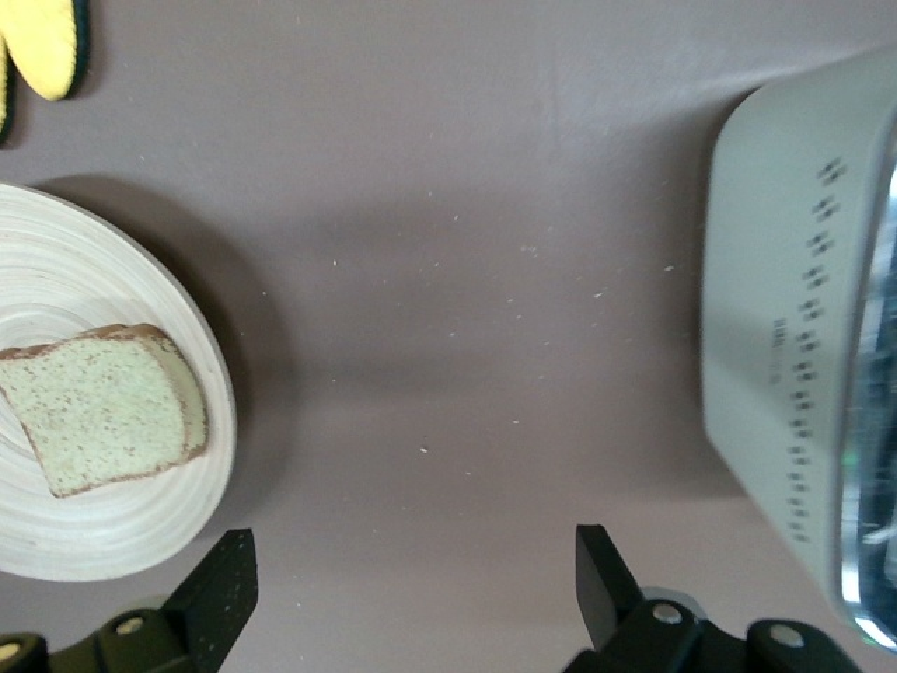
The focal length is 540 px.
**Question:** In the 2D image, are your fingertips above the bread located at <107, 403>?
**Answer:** No.

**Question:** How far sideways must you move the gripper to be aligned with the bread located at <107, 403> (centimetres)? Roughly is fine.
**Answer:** To line the gripper up with the bread located at <107, 403>, it needs to move 22 cm left.

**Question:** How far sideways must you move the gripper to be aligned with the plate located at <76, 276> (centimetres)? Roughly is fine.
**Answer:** To line the gripper up with the plate located at <76, 276>, it needs to move 24 cm left.

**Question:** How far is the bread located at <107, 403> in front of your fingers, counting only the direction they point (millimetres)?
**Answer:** Moving straight along its axis, the tool tip reaches the level of the bread located at <107, 403> after 208 mm.

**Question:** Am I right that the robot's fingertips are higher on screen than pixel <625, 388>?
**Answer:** No.

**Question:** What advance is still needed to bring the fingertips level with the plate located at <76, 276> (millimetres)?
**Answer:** In the gripper's forward direction, the gap from the tips to the plate located at <76, 276> measures 205 mm.

